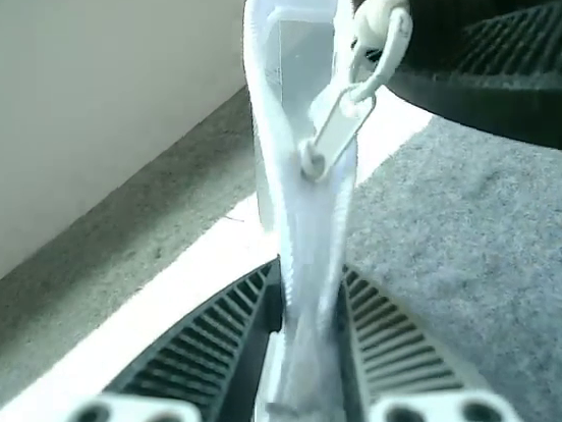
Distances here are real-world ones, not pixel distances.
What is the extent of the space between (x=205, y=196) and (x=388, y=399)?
35.8 cm

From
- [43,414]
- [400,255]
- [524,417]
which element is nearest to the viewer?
[524,417]

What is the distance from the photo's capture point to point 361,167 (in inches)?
14.46

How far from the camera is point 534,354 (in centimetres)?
23.4

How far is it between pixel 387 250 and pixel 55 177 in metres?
0.33

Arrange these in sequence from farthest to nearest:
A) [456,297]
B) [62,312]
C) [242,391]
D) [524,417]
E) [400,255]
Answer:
[62,312] > [400,255] > [456,297] > [524,417] > [242,391]

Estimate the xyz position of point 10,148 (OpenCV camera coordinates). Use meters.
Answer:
(-0.243, -0.056, 0.423)

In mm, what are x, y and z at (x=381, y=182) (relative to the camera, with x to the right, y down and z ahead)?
(77, -21, 349)

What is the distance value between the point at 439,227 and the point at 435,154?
0.07m

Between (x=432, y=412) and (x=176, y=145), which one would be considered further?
(x=176, y=145)

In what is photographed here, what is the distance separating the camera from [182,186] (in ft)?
1.47

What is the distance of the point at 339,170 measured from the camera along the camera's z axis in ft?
0.42

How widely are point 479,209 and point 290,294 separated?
21.9 cm

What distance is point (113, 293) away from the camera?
390mm

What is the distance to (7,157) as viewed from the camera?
0.42 meters

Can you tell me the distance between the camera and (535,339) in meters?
0.24

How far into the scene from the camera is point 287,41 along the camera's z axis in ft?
0.49

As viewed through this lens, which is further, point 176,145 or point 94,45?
point 176,145

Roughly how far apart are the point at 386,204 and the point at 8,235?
1.181 ft

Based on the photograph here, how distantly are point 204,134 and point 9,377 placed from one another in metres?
0.28

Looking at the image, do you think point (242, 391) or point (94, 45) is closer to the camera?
point (242, 391)

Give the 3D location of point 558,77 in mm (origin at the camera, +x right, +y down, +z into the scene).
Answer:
(47, -23, 77)

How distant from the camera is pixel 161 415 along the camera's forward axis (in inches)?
3.12
